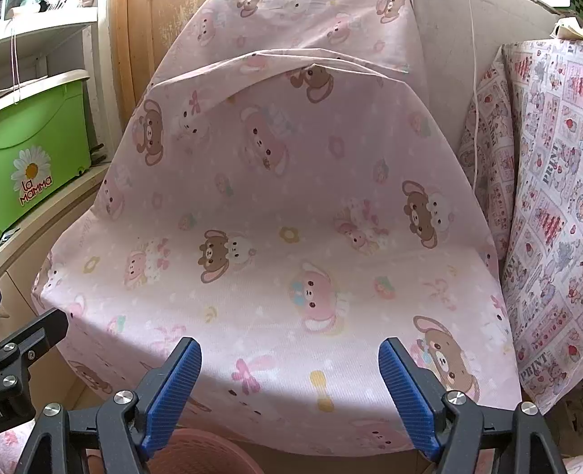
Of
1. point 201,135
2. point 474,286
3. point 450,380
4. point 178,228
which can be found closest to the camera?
point 450,380

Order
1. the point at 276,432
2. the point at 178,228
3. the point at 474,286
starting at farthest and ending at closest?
1. the point at 178,228
2. the point at 474,286
3. the point at 276,432

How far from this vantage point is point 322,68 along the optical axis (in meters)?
0.252

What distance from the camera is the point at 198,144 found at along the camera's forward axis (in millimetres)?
338

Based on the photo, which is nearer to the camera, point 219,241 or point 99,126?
point 219,241

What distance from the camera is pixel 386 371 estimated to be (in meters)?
0.098

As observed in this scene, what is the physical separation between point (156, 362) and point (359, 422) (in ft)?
0.568

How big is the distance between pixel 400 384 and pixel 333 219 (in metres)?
0.274

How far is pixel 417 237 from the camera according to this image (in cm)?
33.4

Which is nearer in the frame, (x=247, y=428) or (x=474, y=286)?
(x=247, y=428)

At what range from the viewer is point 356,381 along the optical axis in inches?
7.03

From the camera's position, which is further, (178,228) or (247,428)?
(178,228)

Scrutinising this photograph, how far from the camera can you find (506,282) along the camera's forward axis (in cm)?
31.6

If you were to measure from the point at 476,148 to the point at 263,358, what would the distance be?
0.442 meters

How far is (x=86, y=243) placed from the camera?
0.323 m

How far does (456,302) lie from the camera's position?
240 mm

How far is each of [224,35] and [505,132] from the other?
20.45 inches

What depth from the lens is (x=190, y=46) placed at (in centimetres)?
41.7

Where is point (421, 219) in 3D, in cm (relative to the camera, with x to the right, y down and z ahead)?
(17.1, -2.6, 33.9)

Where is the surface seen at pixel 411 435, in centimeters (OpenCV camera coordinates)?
(4.0, 6.3, 6.7)

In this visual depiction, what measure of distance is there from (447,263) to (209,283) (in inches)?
10.62

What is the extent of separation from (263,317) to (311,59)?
0.876 ft

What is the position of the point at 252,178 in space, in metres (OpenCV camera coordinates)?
(-0.047, -0.073, 0.335)
